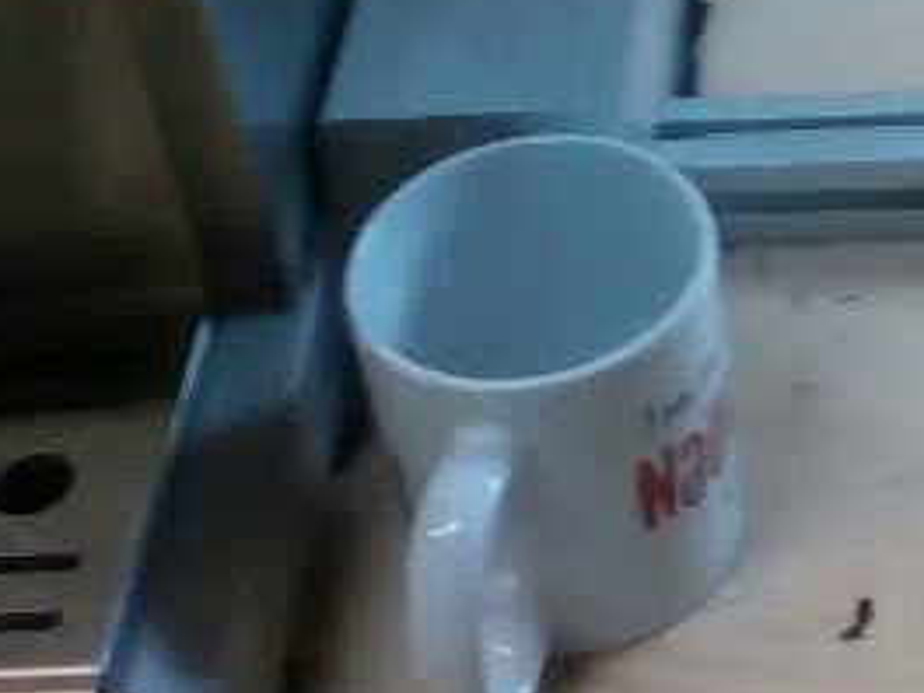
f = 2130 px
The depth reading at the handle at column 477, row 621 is 437 mm.
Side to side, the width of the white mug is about 74 mm.
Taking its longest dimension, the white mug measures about 121 mm.
